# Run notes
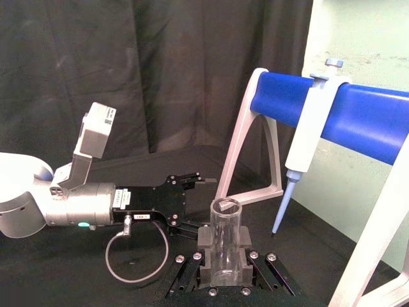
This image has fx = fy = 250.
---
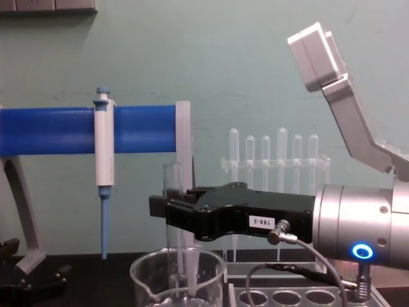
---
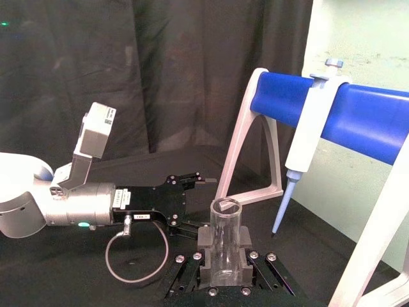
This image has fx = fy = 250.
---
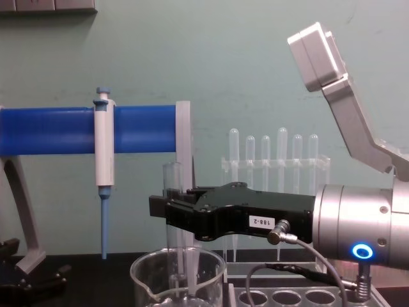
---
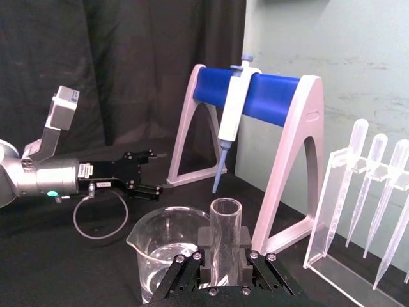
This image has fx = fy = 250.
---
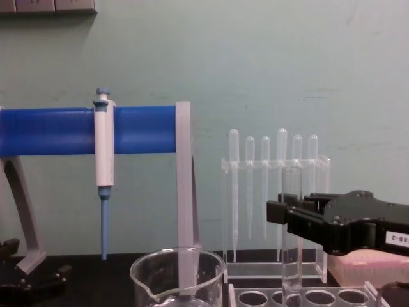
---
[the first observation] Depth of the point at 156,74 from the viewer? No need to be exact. About 71cm.
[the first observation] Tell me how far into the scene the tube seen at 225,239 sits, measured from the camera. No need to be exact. About 14cm.
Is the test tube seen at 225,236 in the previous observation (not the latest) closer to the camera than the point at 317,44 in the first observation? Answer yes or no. Yes.
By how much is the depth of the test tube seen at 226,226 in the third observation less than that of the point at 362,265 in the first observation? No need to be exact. 12cm.
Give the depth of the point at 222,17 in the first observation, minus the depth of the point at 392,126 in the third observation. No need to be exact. 46cm.
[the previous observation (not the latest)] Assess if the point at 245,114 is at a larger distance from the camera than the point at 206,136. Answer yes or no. No.
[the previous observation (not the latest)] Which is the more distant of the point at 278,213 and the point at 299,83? The point at 278,213.
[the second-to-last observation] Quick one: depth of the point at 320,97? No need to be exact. About 34cm.
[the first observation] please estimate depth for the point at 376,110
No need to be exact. About 26cm.
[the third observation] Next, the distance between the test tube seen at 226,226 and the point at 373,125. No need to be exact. About 22cm.
